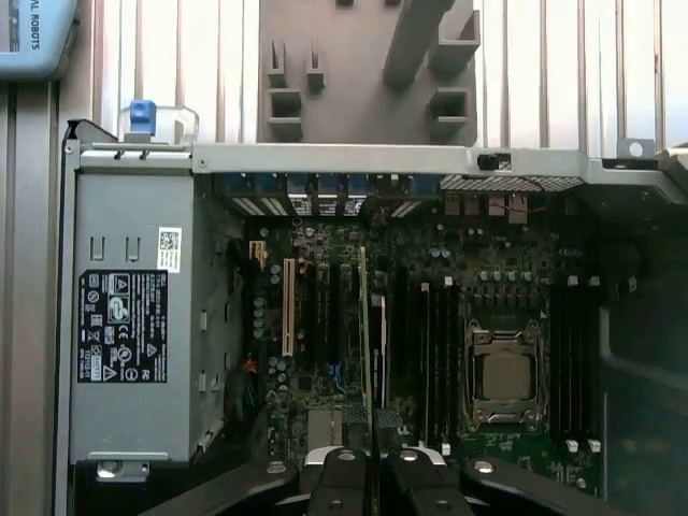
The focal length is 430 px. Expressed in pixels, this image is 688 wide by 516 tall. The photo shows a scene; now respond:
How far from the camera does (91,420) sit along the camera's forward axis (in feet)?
0.779

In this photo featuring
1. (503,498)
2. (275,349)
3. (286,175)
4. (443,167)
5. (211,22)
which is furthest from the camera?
(211,22)

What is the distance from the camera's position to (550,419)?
1.279ft

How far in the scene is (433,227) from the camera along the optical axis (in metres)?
0.393

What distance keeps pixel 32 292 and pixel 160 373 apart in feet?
0.809

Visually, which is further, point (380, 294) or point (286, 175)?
point (380, 294)

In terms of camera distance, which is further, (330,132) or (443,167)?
(330,132)

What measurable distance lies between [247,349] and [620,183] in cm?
30.9

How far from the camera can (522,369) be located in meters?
0.385

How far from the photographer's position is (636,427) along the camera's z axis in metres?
0.347

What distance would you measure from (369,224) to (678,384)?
0.264 m

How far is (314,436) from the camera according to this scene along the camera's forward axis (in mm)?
373

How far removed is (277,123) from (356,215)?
0.346 ft

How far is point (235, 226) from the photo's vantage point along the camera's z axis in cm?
35.0

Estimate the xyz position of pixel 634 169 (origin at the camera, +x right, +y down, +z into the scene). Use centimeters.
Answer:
(18.4, -6.0, 26.4)

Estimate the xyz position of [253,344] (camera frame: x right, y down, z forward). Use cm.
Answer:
(-7.9, 7.2, 38.0)

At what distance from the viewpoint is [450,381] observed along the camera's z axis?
15.27 inches

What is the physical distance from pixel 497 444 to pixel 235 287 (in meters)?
0.276

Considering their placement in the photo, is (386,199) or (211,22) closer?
(386,199)

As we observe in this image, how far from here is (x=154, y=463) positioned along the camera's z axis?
0.780 ft

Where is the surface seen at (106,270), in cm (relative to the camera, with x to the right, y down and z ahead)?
(-13.3, 0.3, 23.9)

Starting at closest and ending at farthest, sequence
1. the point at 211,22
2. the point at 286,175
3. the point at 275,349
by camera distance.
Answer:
the point at 286,175, the point at 275,349, the point at 211,22

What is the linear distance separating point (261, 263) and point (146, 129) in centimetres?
15.4
